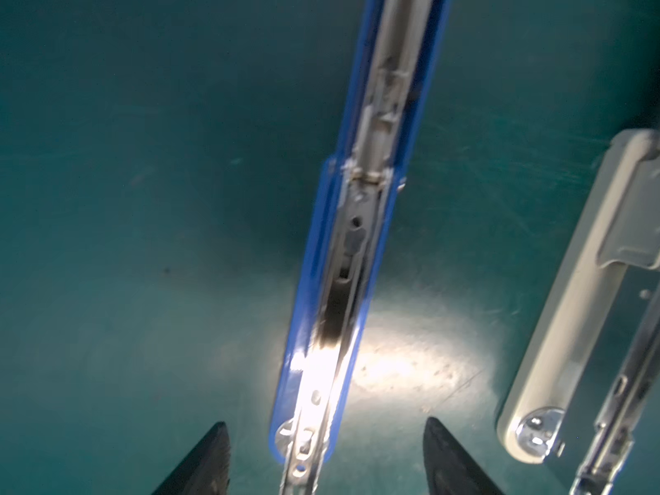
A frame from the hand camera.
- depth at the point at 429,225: 0.13 m.
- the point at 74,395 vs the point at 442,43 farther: The point at 74,395.
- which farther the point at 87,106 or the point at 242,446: The point at 242,446.
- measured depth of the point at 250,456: 0.16 m.
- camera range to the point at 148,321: 0.14 m.
